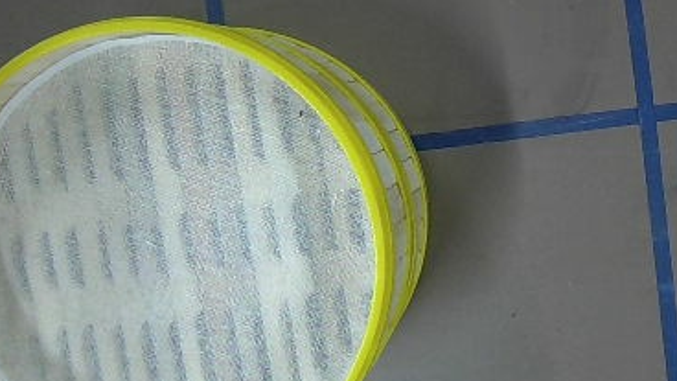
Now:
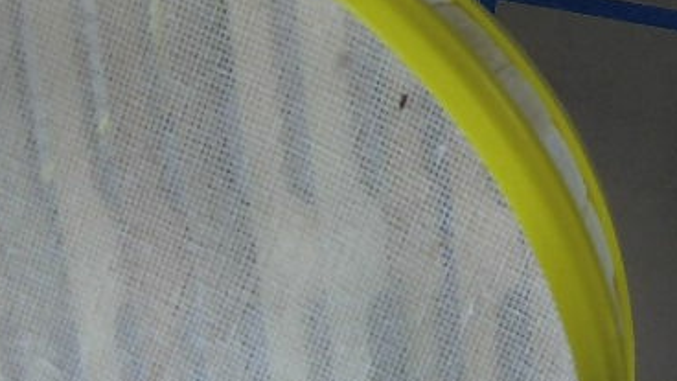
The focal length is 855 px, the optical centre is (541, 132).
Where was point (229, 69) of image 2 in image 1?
moved
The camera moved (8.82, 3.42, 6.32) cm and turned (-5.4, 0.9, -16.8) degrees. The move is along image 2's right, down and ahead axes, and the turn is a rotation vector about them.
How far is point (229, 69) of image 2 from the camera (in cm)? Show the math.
Match in image 1: it moved, so can't triangulate
Depth by eye ≈ 17.3 cm
